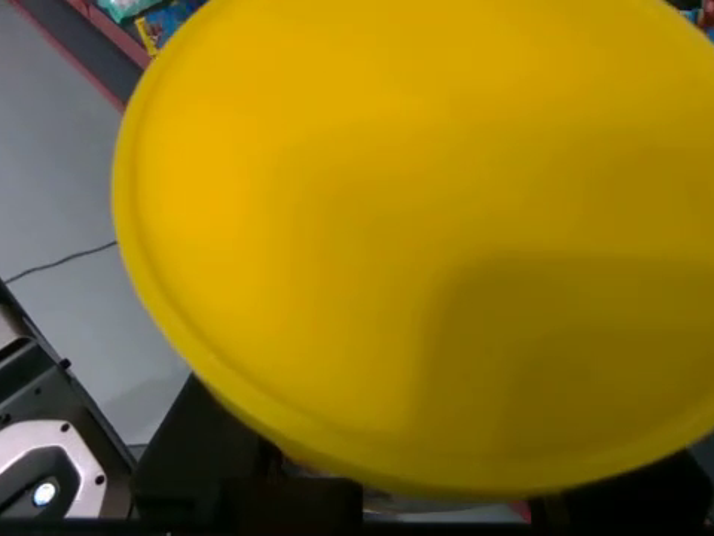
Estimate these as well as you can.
Estimate the distance from the camera to the surface at (87, 136).
162cm
Camera-to-surface at (134, 432) range?
116cm
What's the 3D distance the surface at (70, 119) to the surface at (85, 136)?
11cm
